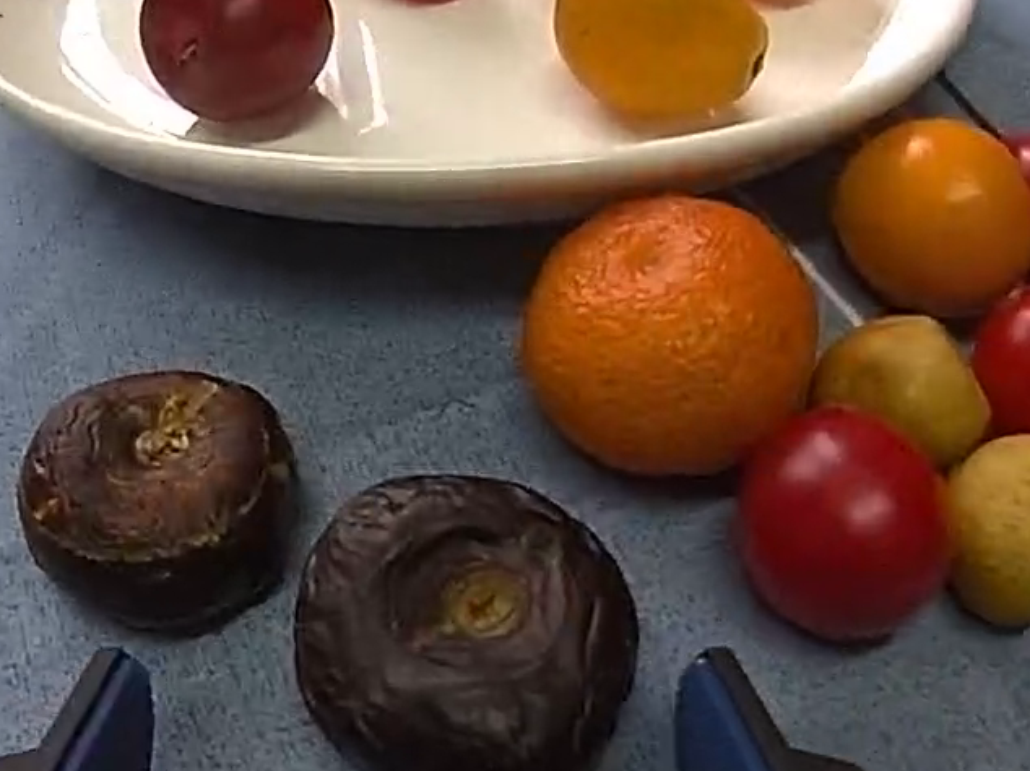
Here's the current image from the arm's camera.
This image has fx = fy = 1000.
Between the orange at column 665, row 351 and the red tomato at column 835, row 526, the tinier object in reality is the red tomato.
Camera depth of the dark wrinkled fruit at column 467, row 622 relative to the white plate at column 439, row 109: closer.
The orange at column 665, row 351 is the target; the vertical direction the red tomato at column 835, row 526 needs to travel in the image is up.
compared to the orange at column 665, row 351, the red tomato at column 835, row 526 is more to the right in this shot.
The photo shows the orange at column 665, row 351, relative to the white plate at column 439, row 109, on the right.
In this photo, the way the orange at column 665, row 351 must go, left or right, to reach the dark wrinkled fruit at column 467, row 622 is left.
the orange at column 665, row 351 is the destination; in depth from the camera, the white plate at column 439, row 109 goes closer
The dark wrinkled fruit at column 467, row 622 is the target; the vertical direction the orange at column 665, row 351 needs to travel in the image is down.
